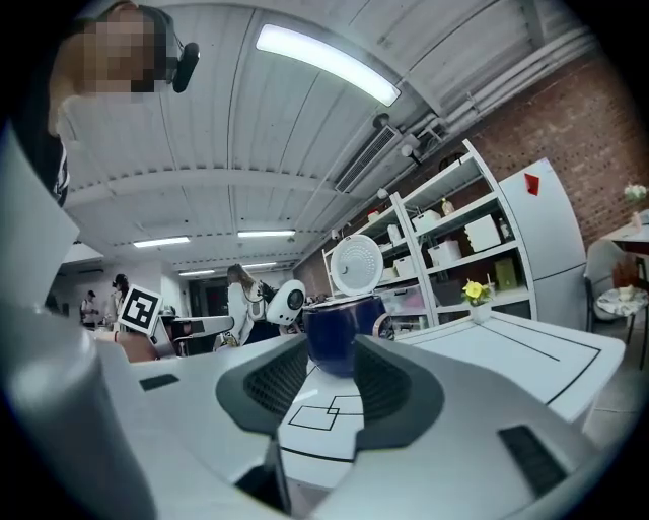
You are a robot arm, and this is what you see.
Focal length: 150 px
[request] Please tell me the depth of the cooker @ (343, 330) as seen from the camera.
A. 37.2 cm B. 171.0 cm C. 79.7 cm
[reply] A
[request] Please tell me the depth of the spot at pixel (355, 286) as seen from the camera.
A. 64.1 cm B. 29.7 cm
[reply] A
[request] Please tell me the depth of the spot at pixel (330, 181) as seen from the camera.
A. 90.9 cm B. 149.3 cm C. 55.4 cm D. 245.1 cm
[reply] D
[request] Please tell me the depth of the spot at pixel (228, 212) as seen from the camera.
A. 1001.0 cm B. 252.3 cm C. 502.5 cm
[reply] B
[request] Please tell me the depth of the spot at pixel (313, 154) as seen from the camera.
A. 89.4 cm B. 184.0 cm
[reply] B
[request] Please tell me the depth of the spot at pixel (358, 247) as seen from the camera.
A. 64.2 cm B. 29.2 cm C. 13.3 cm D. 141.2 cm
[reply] A
